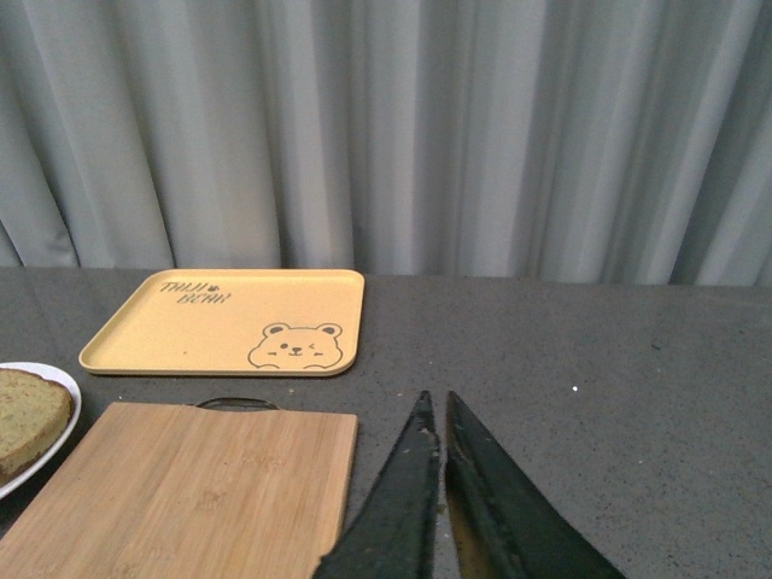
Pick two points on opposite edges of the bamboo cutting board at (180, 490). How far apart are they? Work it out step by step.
True size ≈ 24.6 cm
Edges: (42, 490), (346, 490)
Size in pixels = 346 - 42 = 304 px
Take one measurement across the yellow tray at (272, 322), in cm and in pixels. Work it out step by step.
True size ≈ 31.5 cm
Edges: (109, 322), (358, 322)
Size in pixels = 358 - 109 = 249 px
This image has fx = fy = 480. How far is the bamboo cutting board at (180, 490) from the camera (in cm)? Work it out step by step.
Distance = focal length × true size / size in pixels = 480 × 24.6 / 304 = 38.8 cm
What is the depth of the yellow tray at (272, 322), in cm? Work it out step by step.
Distance = focal length × true size / size in pixels = 480 × 31.5 / 249 = 60.7 cm
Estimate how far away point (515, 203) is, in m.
0.66
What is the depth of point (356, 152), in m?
0.68
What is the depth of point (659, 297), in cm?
67.0
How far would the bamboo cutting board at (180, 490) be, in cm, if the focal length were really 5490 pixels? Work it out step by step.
Distance = focal length × true size / size in pixels = 5490 × 24.6 / 304 = 444.3 cm
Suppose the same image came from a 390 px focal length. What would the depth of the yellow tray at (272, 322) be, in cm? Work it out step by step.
Distance = focal length × true size / size in pixels = 390 × 31.5 / 249 = 49.3 cm
